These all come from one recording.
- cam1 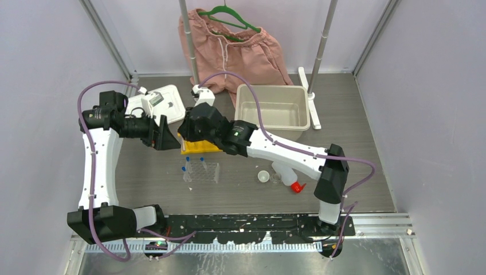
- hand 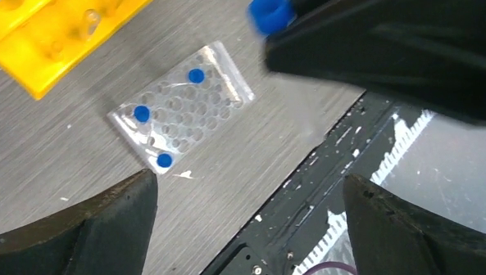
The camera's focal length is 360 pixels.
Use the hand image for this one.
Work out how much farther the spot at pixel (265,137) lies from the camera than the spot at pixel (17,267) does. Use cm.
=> Taking the spot at pixel (17,267) as the reference, the spot at pixel (265,137) is farther away by 37.7 cm.
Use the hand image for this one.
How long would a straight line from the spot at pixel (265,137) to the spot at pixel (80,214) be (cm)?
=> The spot at pixel (265,137) and the spot at pixel (80,214) are 35.3 cm apart.
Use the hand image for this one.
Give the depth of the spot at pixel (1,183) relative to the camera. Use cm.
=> The spot at pixel (1,183) lies at roughly 31.8 cm from the camera.
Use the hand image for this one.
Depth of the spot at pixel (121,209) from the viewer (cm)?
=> The camera sees the spot at pixel (121,209) at a depth of 11.1 cm.
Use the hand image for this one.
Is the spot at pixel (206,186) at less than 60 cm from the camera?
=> Yes.
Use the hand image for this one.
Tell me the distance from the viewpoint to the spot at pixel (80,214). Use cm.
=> Measured from the camera, the spot at pixel (80,214) is 9.6 cm away.
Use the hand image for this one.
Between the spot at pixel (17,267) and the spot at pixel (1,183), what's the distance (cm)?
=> From the spot at pixel (17,267) to the spot at pixel (1,183) it is 30.9 cm.
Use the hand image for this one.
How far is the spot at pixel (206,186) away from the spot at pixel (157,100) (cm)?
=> The segment joining the spot at pixel (206,186) and the spot at pixel (157,100) has a length of 11.2 cm.
